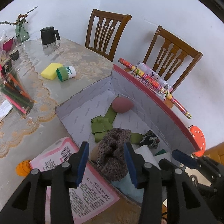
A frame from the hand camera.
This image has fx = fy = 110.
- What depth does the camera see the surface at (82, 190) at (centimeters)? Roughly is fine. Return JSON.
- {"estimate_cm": 12}
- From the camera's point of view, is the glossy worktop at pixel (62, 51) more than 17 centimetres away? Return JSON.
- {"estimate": true}
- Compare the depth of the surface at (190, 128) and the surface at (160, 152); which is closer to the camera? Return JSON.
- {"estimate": "surface at (160, 152)"}
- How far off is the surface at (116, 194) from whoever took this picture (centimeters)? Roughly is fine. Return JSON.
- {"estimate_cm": 13}
